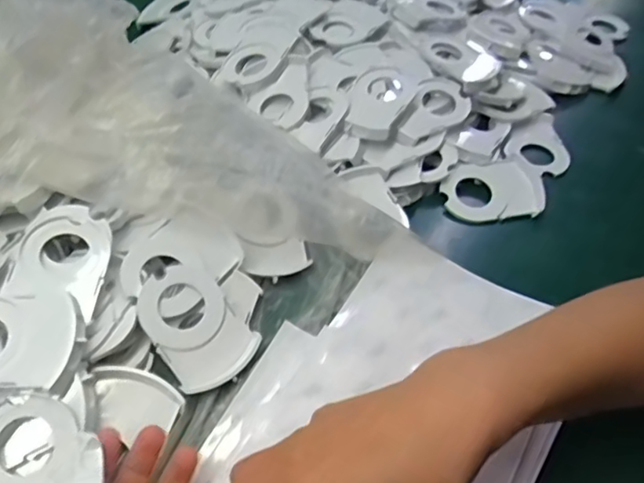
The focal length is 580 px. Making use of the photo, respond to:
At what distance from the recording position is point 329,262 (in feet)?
1.388

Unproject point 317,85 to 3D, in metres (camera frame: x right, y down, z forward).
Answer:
(-0.004, -0.133, 0.495)

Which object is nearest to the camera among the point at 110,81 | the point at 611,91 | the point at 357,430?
the point at 357,430

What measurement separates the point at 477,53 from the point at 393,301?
0.282m

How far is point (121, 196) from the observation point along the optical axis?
37.6cm

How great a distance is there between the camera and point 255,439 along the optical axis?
34.1 centimetres

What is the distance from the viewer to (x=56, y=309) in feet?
1.088

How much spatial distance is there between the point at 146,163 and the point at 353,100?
190 mm

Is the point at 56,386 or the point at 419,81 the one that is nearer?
the point at 56,386

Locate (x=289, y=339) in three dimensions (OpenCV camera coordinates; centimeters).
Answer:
(-2.1, 6.5, 38.5)

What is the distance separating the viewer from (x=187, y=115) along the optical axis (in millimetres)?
436

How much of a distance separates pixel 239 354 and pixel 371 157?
0.651 feet

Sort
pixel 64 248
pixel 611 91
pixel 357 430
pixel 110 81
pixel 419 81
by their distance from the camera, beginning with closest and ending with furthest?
pixel 357 430 → pixel 64 248 → pixel 110 81 → pixel 419 81 → pixel 611 91

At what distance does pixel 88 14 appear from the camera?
18.85 inches

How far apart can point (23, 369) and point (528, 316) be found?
0.312 meters

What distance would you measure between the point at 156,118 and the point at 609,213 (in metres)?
0.370

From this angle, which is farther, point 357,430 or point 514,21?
point 514,21

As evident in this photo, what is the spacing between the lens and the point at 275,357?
14.80 inches

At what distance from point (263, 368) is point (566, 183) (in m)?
0.308

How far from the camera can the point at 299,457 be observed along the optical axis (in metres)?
0.268

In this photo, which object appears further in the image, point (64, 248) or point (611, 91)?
point (611, 91)

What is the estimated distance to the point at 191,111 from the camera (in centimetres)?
44.1

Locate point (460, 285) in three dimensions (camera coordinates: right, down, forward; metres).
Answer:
(0.097, 0.030, 0.411)
